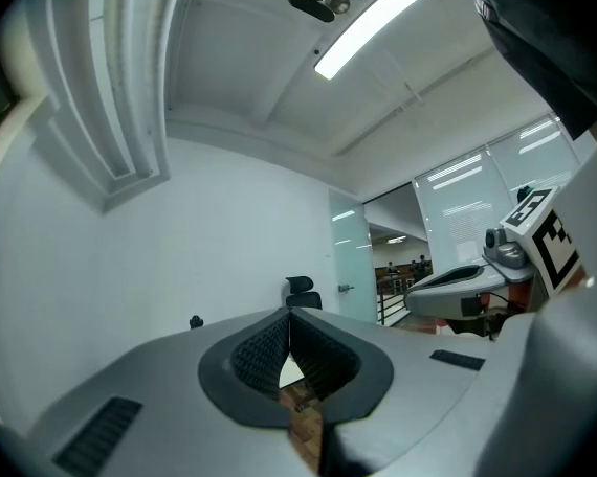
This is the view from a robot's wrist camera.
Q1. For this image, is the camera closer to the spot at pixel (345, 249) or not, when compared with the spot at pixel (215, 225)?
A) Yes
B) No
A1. B)

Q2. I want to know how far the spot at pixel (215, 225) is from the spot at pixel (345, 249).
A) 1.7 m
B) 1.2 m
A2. A)

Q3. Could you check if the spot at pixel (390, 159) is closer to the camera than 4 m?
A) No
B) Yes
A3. B)

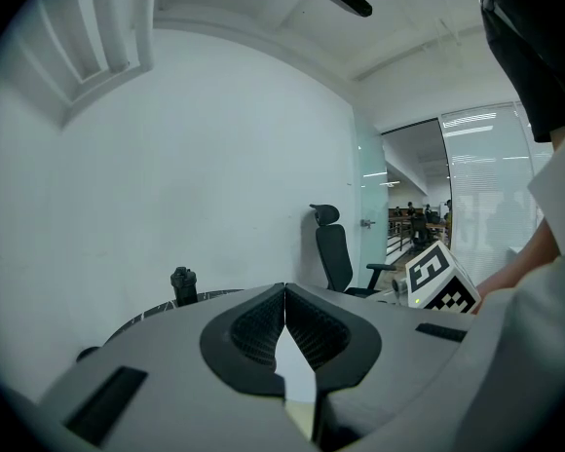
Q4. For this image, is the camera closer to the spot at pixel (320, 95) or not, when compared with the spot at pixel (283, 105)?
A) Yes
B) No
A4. B)

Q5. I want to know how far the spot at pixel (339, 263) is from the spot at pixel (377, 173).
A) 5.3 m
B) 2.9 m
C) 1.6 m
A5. C)

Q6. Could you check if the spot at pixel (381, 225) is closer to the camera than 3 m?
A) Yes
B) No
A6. A)

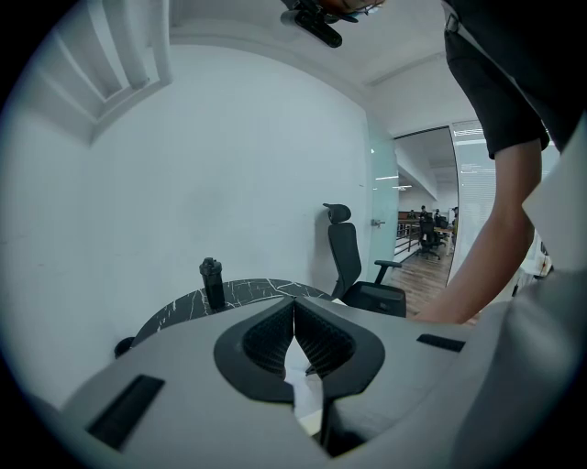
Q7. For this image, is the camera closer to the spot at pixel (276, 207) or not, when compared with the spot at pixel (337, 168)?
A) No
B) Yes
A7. B)

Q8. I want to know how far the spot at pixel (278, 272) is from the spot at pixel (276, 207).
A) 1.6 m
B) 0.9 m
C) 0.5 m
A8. C)

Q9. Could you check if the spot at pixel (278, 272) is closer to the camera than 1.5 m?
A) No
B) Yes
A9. B)

